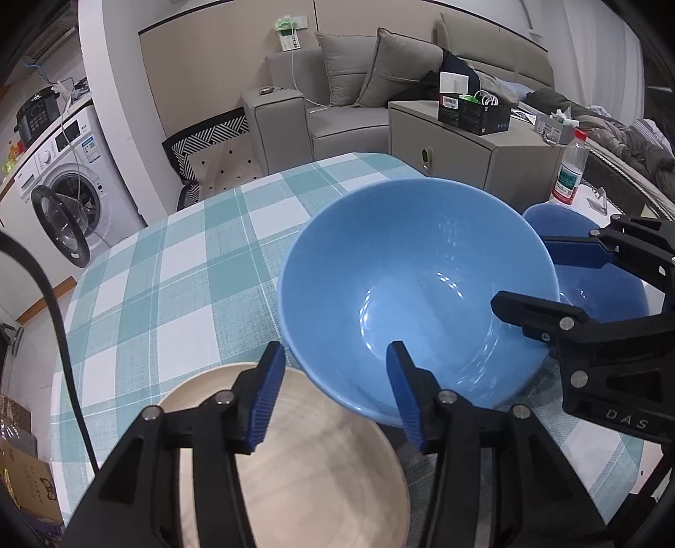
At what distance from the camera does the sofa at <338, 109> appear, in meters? 1.071 m
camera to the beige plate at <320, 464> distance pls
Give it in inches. 5.5 in
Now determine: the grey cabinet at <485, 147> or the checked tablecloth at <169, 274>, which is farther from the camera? the grey cabinet
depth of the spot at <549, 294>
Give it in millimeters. 113 mm
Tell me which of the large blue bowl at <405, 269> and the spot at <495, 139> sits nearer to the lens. the large blue bowl at <405, 269>
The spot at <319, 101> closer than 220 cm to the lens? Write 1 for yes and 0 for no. 1
